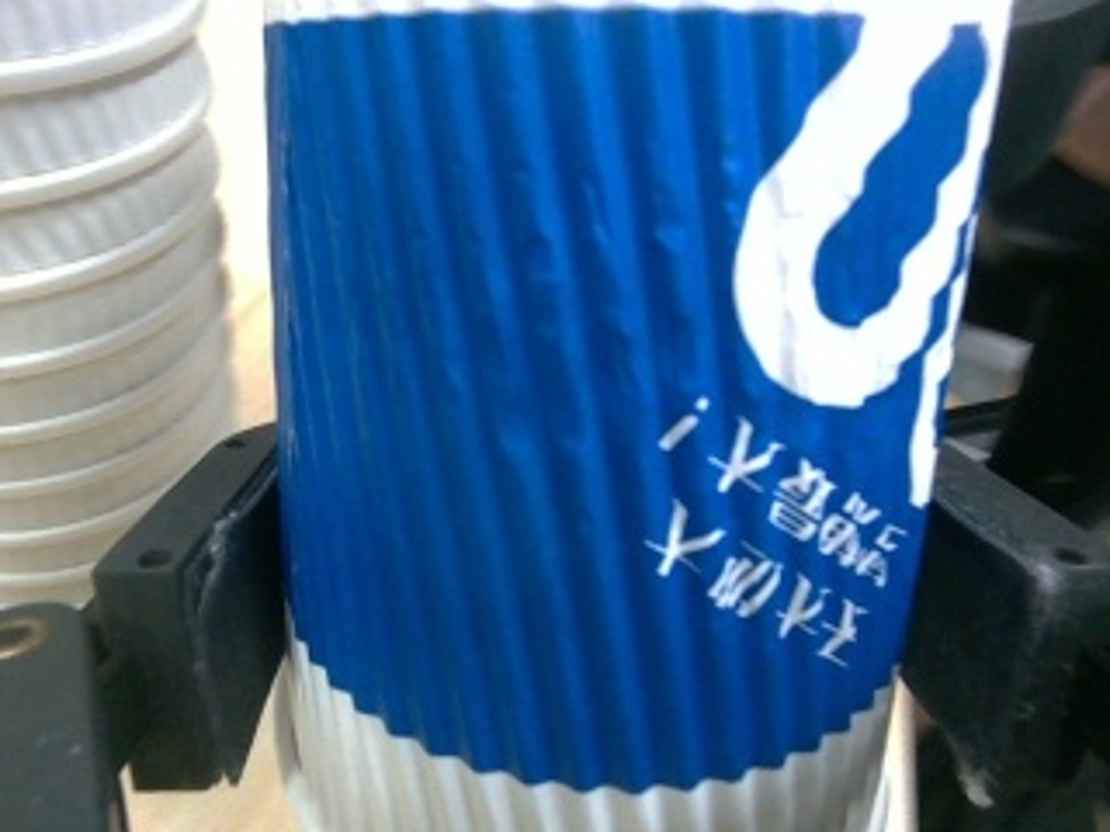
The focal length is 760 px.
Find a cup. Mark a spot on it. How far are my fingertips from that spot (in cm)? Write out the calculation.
Where the fingertips would meet: pixel (564, 466), depth ≈ 11.4 cm
Cup: pixel (581, 400), depth ≈ 5.1 cm
Forward = object depth - fingertip depth = 5.1 - 11.4 = -6.3 cm
Right of the fingertips ≈ -0.4 cm
Down from the fingertips ≈ -0.9 cm
Total distance = √(forward² + right² + down²) = √((-6.3)² + (-0.4)² + (-0.9)²) = 6.4 cm
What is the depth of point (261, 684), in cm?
7.6
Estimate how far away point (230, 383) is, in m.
0.17
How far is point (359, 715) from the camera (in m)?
0.07
